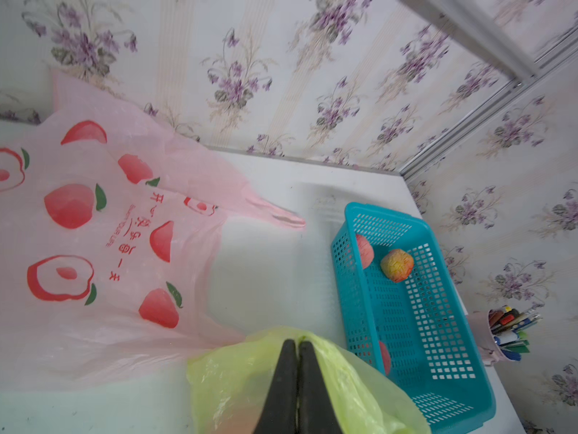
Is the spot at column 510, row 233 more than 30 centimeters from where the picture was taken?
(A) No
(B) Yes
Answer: B
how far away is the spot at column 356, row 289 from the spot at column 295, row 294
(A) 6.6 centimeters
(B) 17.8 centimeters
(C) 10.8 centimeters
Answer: C
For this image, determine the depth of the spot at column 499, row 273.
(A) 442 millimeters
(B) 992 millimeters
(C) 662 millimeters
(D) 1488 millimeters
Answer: C
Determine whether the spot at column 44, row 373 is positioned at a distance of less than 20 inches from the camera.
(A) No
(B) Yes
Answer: B
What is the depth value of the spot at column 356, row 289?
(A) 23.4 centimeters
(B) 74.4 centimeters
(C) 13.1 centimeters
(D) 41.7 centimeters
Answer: D
